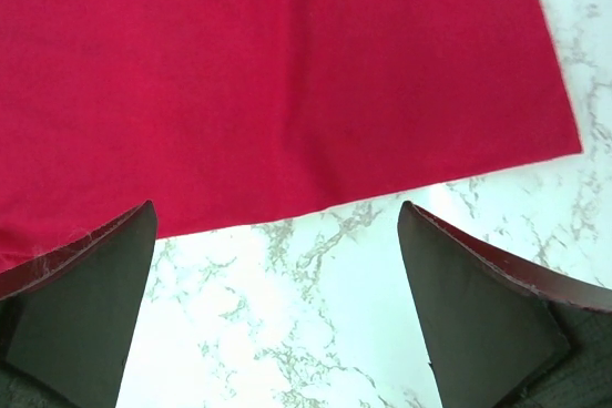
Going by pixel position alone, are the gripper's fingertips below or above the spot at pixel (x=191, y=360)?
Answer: above
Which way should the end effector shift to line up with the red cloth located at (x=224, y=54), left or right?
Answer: left
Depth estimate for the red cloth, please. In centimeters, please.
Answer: 25 cm
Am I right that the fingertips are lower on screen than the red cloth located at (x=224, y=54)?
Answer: yes
